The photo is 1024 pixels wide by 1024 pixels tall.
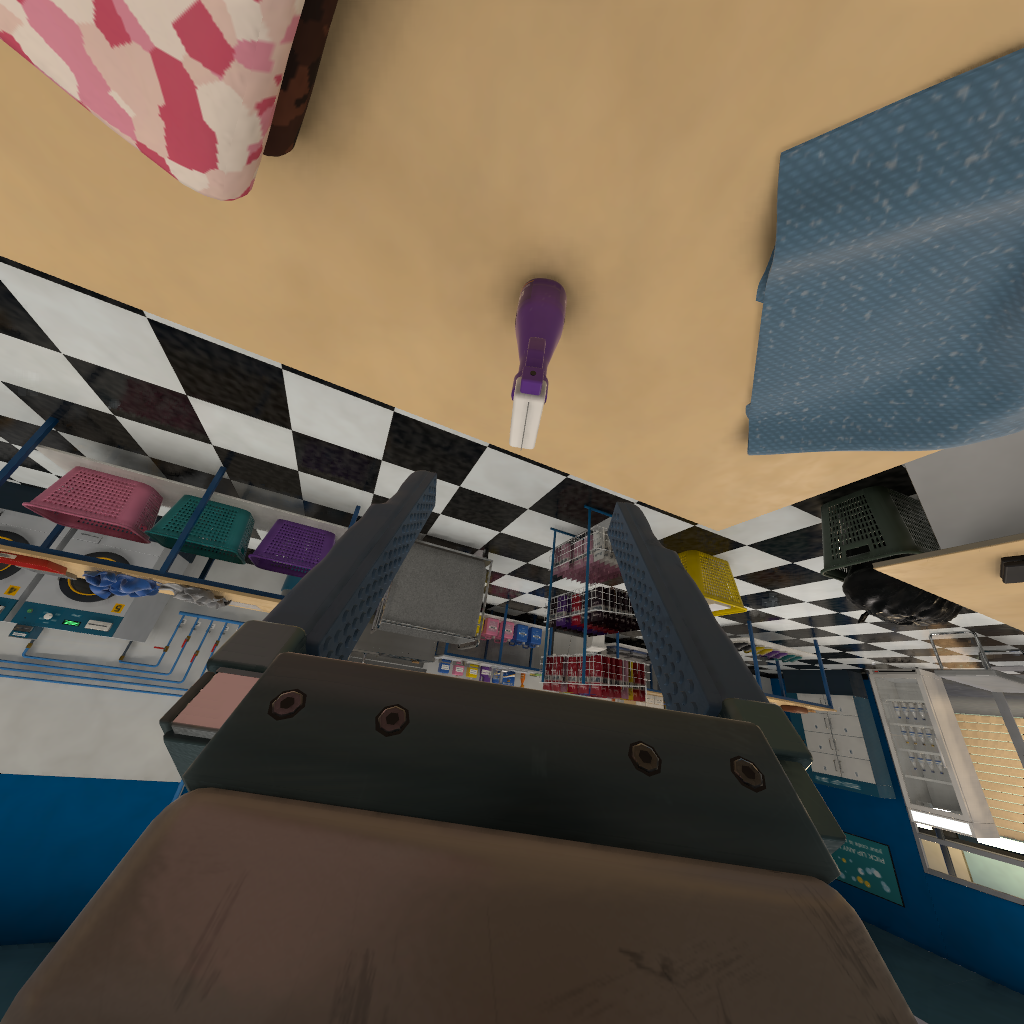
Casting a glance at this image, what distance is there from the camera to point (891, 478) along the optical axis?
1.77 meters

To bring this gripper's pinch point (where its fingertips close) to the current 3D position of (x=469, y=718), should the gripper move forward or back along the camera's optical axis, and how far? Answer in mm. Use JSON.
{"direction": "back", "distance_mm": 114}

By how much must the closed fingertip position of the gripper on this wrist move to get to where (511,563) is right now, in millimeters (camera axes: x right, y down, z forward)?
(-11, 511, 3438)

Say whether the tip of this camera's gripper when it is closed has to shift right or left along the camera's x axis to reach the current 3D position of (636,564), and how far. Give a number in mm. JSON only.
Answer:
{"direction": "right", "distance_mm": 38}

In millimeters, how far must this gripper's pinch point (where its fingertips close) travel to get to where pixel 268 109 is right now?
290

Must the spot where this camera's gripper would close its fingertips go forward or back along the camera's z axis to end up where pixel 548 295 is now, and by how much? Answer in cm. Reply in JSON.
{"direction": "forward", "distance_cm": 19.4}

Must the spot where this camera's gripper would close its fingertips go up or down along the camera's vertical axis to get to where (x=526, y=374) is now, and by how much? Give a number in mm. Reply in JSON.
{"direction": "up", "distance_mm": 97}

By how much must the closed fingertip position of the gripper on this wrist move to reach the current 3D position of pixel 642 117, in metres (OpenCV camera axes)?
(0.090, -0.284, 0.099)

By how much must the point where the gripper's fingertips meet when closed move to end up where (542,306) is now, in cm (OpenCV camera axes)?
(2.4, -19.6, 18.7)

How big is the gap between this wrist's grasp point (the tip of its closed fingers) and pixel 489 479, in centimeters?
210.4

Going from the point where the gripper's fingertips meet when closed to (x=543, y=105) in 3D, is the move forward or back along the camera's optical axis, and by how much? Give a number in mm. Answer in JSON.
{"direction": "forward", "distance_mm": 100}

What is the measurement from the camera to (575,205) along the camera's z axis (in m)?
0.32

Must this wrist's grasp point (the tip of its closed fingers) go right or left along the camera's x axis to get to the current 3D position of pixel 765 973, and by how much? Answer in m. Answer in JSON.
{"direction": "right", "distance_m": 0.019}

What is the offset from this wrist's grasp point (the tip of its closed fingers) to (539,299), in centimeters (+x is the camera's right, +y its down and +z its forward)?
(2.1, -20.4, 19.0)

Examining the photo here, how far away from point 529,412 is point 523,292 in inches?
6.53

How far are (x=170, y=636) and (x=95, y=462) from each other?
2.71 metres

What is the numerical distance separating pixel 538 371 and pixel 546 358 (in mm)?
90

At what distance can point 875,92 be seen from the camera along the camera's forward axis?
24.4 cm

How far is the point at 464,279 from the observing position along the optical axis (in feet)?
1.28

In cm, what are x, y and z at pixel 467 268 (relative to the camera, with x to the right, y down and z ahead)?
(-4.6, -25.2, 37.9)
